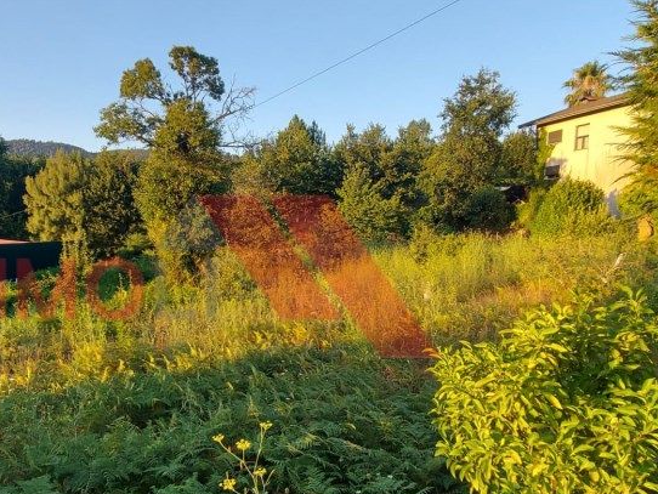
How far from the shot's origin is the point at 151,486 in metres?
3.26

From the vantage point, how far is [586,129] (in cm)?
2049

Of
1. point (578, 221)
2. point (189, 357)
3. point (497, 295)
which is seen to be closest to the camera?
point (189, 357)

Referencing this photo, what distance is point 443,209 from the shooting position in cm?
1613

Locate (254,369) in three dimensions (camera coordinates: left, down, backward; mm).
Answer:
(788, 1260, -5050)

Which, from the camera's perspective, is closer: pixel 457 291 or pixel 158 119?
pixel 457 291

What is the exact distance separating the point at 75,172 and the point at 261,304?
49.7 ft

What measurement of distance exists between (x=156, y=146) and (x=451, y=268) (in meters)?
11.5

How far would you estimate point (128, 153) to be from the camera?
19517 millimetres

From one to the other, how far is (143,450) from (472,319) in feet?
15.6

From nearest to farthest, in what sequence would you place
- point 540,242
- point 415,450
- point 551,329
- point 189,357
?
point 551,329 → point 415,450 → point 189,357 → point 540,242

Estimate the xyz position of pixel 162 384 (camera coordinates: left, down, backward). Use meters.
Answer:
(1.74, 1.43, -4.94)

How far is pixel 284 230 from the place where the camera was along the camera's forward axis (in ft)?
45.3

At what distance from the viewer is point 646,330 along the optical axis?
8.19ft

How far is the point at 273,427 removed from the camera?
4065 millimetres

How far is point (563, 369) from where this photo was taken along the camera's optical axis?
97.6 inches

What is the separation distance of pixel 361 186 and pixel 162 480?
11781 mm

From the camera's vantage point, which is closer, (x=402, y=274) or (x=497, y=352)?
(x=497, y=352)

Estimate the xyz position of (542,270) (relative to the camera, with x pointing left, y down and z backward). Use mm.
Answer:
(-3379, 413, -9179)

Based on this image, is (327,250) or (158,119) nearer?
(327,250)

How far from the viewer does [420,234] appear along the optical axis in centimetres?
1356

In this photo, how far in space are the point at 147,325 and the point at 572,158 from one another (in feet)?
60.5

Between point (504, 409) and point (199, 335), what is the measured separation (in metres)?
4.97
